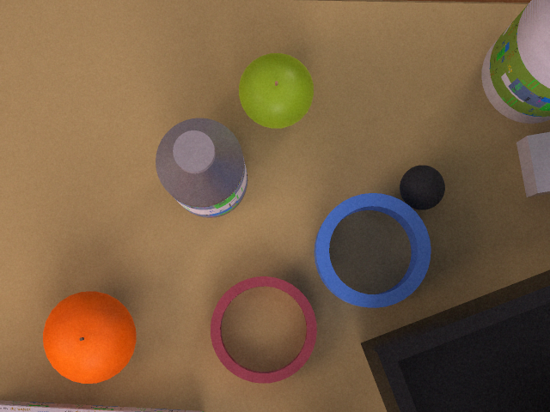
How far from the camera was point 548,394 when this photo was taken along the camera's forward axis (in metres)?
1.037

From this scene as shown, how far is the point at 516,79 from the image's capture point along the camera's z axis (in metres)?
0.945

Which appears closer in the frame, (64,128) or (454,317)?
(454,317)

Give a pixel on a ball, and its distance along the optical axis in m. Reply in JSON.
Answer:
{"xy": [422, 187], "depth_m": 1.014}

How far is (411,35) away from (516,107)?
123 millimetres

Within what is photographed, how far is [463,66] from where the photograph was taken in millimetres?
1063

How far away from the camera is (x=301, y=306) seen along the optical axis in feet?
3.353

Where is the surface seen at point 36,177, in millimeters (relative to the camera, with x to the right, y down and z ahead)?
(-215, -26, 1055)

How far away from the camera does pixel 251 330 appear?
104.4cm

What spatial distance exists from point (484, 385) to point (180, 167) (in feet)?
1.213

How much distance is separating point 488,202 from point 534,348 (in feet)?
0.445

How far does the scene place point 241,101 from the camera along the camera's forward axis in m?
1.024

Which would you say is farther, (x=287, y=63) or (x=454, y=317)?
(x=287, y=63)

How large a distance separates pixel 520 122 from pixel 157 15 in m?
0.344

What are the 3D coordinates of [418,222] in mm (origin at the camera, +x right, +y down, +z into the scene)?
(124, 14, 1004)

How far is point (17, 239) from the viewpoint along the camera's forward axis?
3.446 ft

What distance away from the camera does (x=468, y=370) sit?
1.039 m
